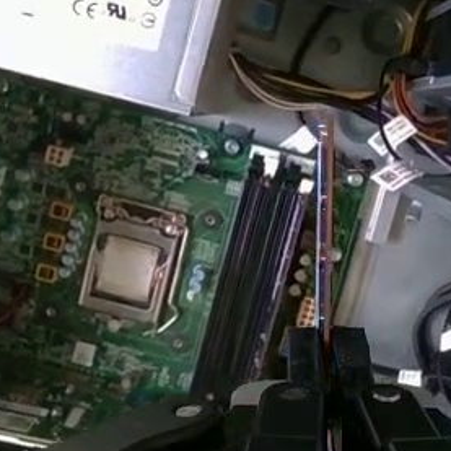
Which direction of camera yaw, right or left, would take the processor socket farther from the middle of the image? -> right
Would the horizontal pixel coordinate of the centre be smaller than that of the processor socket? -> no
